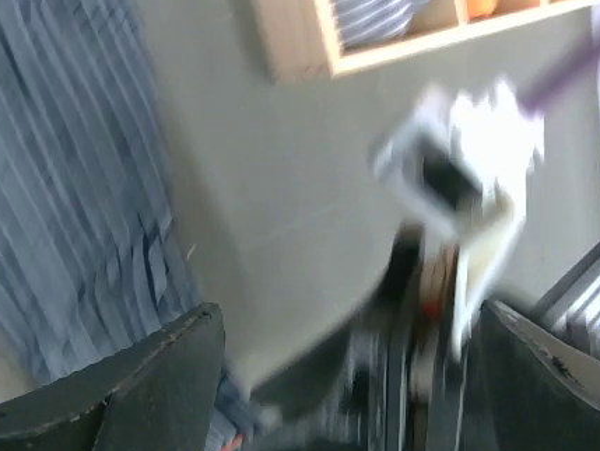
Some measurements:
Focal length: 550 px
How far is the spot at 431,294 from where the picture was taken? Tell me briefly.
The z-distance from the camera to the spot at 431,294 is 0.19 m.

How far off is the spot at 25,293 from whoever took this picture? Tell me briefly.
Looking through the camera, the spot at 25,293 is about 0.22 m away.

What depth does the camera see the spot at 293,108 at? Tell me briefly.
In camera coordinates, the spot at 293,108 has a depth of 0.32 m.

Answer this for the image: the spot at 504,395 closer to the camera than the spot at 274,170? (Y/N)
Y

How far does the spot at 11,397 lie from the point of view of this shot? Tell me briefly.
In camera coordinates, the spot at 11,397 has a depth of 0.23 m.

Work out how far the spot at 165,279 is from the camera's viewpoint. Tell me briefly.
The spot at 165,279 is at a depth of 0.27 m.

